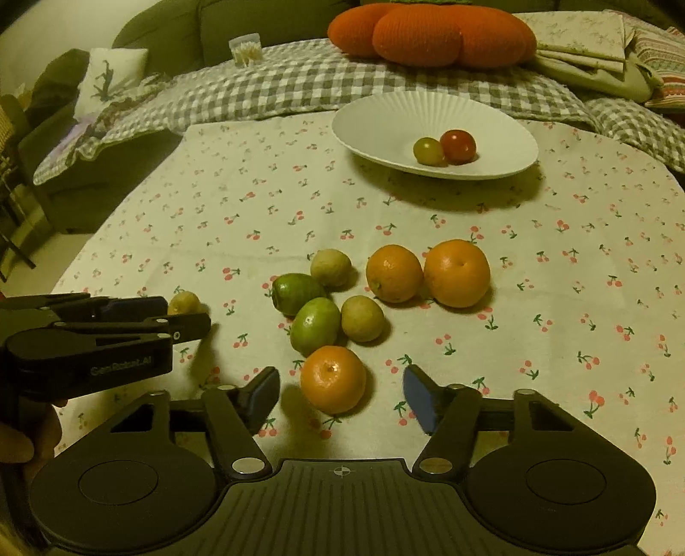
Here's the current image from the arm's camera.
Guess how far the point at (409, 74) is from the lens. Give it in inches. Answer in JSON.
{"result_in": 15.0}
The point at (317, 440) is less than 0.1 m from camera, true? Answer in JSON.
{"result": false}
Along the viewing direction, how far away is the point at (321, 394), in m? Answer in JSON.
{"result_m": 0.152}
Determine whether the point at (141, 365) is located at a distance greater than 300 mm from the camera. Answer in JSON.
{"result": false}
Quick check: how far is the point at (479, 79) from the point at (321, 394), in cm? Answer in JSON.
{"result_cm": 47.3}
